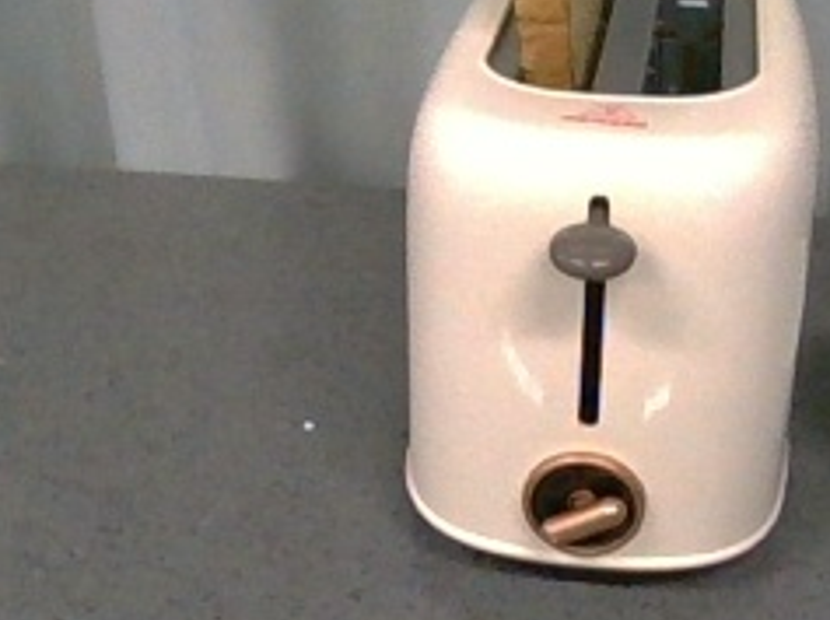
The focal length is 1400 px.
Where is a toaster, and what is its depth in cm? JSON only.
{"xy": [604, 232], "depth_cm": 38.3}
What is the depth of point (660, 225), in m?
0.395
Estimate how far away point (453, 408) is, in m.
0.443
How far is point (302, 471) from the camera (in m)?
0.531
